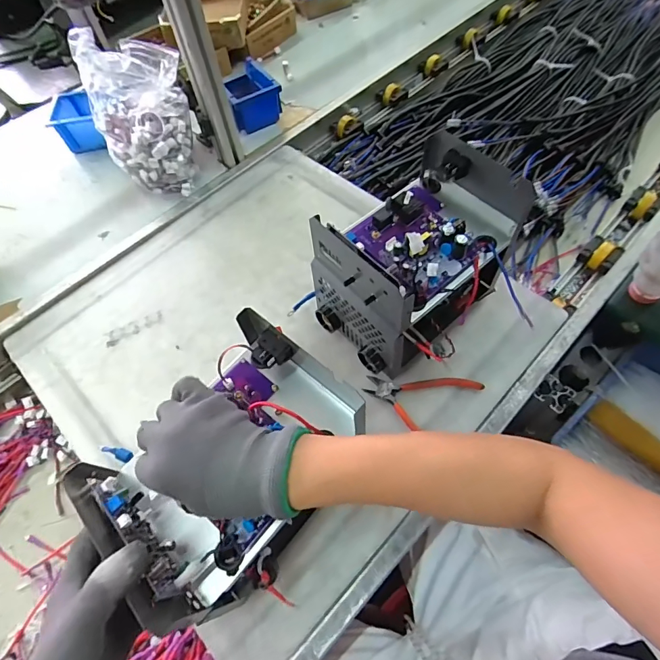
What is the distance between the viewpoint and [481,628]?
458 mm

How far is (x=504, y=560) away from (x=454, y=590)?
75 millimetres

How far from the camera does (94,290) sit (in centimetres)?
67.6

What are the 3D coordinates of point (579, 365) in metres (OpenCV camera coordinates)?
(0.341, 0.049, 0.574)

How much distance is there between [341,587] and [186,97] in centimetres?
77.3

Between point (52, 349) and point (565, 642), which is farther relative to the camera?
point (52, 349)

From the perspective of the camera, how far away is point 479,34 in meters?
1.002

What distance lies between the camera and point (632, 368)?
625 millimetres

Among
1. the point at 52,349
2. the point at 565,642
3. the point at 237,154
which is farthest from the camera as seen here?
the point at 237,154

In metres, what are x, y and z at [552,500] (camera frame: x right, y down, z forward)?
(0.149, 0.114, 0.281)

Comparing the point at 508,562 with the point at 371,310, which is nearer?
the point at 371,310

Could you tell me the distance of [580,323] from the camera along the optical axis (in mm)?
552

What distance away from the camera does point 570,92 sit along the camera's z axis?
0.910 m

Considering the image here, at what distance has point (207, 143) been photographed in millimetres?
815

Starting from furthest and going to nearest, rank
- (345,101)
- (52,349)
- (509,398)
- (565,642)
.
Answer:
(345,101)
(52,349)
(509,398)
(565,642)

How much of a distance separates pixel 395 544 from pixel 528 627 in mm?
151

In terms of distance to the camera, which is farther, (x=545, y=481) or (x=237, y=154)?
(x=237, y=154)

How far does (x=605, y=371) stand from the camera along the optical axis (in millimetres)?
568

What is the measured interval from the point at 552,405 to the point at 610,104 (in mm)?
731

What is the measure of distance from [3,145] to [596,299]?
117.4 centimetres

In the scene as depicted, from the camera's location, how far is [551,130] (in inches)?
32.33

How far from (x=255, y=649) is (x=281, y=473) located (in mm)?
263

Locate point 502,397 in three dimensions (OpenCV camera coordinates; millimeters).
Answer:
(214, 85, 523)
